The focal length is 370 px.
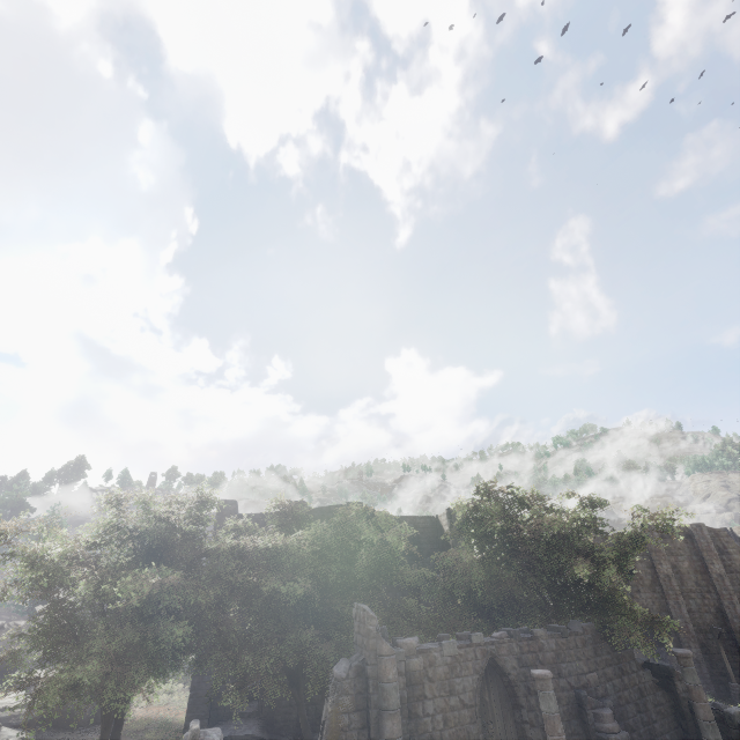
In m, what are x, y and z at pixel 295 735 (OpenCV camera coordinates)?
(-4.33, 21.26, 21.50)

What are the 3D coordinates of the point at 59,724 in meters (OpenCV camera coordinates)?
(-17.11, 19.53, 20.39)

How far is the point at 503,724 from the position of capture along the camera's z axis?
518 inches

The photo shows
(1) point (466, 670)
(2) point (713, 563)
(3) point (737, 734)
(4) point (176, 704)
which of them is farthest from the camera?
(2) point (713, 563)

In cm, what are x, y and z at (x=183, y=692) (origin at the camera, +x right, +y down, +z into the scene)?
(-1388, 2393, 2750)

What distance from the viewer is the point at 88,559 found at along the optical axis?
15.3m

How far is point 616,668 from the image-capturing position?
1543 cm

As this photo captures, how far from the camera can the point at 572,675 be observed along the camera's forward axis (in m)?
14.6

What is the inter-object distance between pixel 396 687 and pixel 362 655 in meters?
1.37

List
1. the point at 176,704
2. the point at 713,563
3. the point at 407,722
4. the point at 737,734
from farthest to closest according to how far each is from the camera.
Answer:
the point at 713,563 → the point at 176,704 → the point at 737,734 → the point at 407,722

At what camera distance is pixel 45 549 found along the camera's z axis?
12484mm

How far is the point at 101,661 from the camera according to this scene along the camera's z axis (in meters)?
11.0

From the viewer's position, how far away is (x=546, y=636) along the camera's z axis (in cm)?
1500

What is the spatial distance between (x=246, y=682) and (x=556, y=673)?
1245cm

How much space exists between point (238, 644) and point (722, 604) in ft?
128

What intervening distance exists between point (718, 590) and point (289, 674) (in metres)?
36.7

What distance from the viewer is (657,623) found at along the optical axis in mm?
18922

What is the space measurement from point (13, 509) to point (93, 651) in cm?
6010

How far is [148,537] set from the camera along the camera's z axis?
14.4 metres

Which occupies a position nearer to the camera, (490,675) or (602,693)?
(490,675)

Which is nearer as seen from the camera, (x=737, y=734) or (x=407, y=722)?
(x=407, y=722)

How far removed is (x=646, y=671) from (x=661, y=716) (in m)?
1.50
